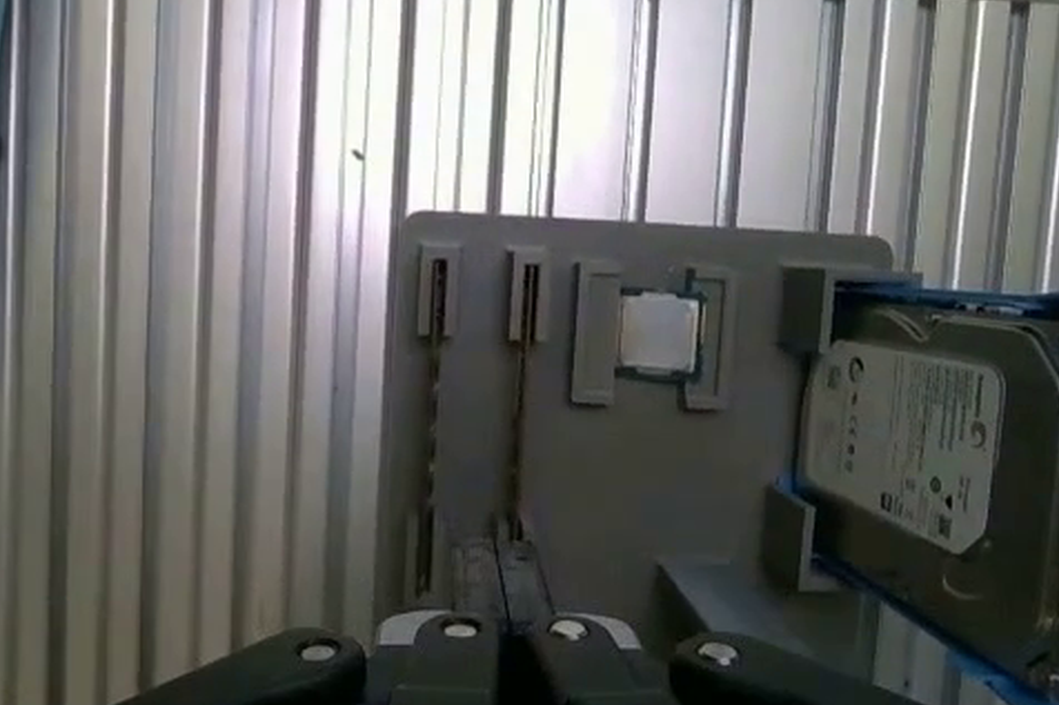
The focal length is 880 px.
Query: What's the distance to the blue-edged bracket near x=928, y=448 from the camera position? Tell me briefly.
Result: Somewhere near 11.0in.
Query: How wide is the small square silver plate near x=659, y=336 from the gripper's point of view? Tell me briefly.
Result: Probably around 1.2in.
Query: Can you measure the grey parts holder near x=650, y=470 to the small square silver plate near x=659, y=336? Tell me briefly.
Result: The distance is about 2.3in.
